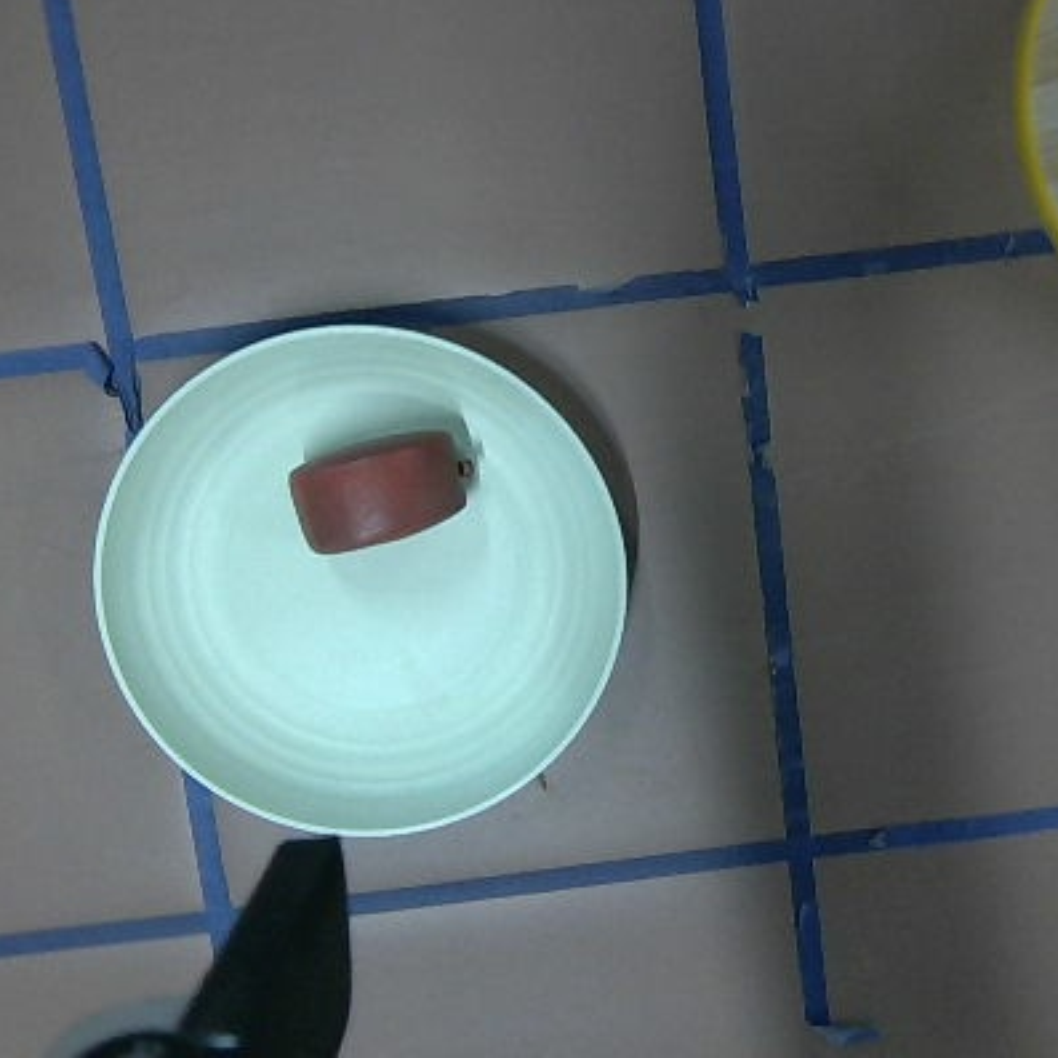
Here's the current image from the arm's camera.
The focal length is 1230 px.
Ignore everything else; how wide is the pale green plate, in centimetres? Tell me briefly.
Something like 20 centimetres.
